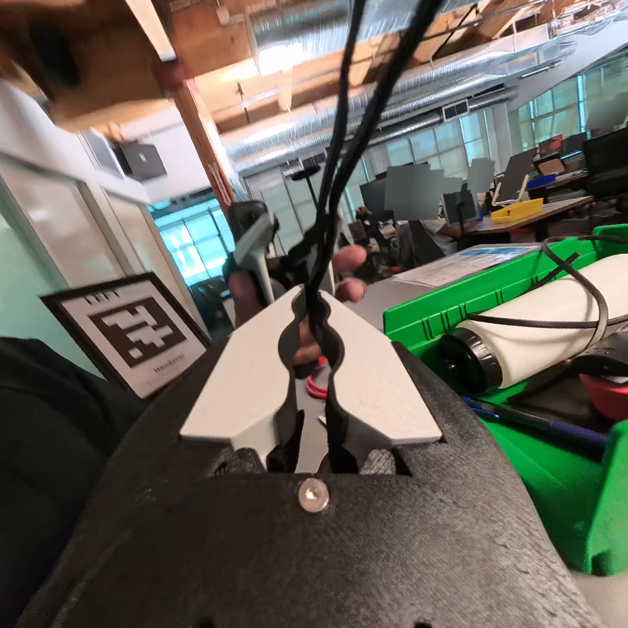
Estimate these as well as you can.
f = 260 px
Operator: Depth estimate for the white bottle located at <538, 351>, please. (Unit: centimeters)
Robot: Roughly 23.3 cm from the viewpoint.
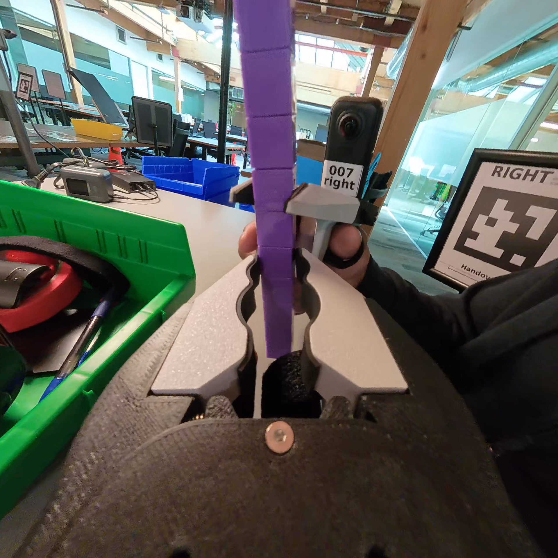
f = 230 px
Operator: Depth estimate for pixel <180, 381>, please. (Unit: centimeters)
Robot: Roughly 6.5 cm from the viewpoint.
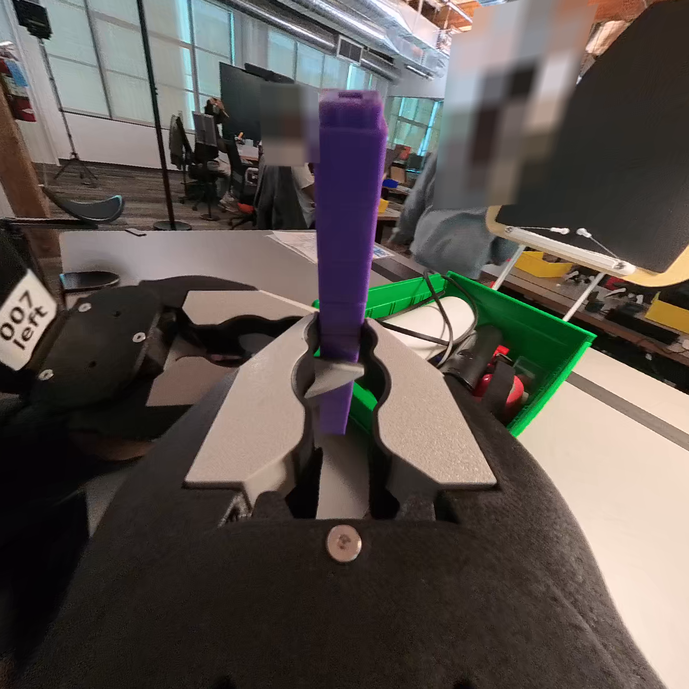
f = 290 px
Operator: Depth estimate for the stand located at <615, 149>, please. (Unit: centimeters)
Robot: Roughly 47.2 cm from the viewpoint.
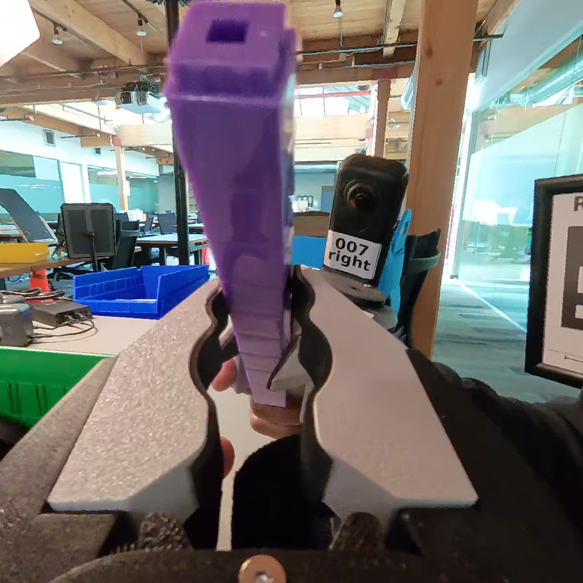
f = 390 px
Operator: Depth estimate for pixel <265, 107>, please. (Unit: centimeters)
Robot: Roughly 6.7 cm from the viewpoint.
